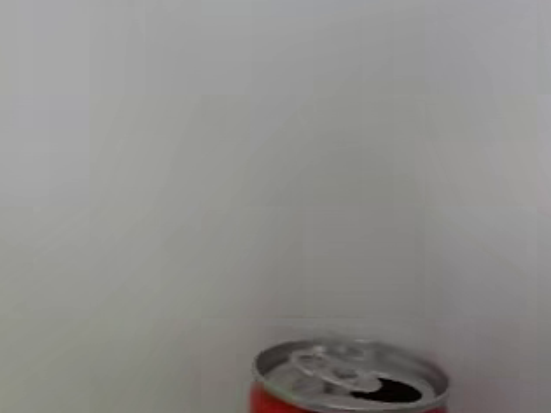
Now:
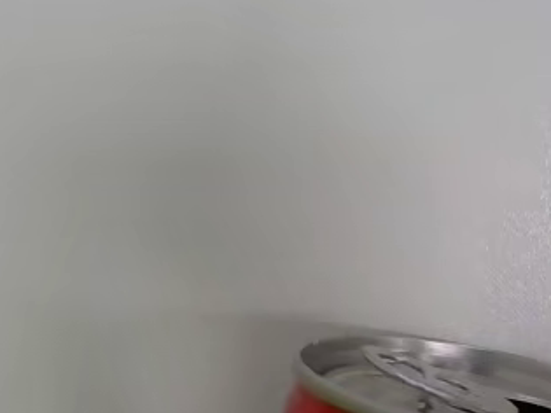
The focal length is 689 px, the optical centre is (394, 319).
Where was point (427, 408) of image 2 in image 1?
[315, 390]
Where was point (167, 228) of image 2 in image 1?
[203, 273]
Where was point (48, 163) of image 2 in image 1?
[134, 235]
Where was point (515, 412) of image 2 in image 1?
[377, 387]
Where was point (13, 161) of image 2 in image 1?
[115, 234]
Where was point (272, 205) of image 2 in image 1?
[261, 259]
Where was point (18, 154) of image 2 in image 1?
[118, 230]
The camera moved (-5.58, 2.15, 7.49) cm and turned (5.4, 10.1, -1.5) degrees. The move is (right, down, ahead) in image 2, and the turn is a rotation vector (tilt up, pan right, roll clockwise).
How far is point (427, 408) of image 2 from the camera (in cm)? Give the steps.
Same point in image 1: (315, 390)
Lens distortion: small
Corrected for the turn = (315, 390) rotated by (-5.4, -10.1, 1.5) degrees = (183, 457)
Shift in x = 183 - 427 = -244 px
Pixels from centre = 183 - 394 = -211 px
Depth = (focal length * move right - pixels from centre * move ahead) / shift = (689 * (-5.58) - (-211) * 7.49) / (-244) = (-3844.62 - (-1580.39)) / (-244) = -2264.23 / (-244) = 9.3 cm
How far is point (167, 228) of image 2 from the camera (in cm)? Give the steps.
Same point in image 1: (203, 273)
Lens distortion: small
Corrected for the turn = (203, 273) rotated by (-5.4, -10.1, 1.5) degrees = (65, 330)
Shift in x = 65 - 167 = -102 px
Pixels from centre = 65 - 394 = -329 px
Depth = (focal length * move right - pixels from centre * move ahead) / shift = (689 * (-5.58) - (-329) * 7.49) / (-102) = (-3844.62 - (-2464.21)) / (-102) = -1380.41 / (-102) = 13.5 cm
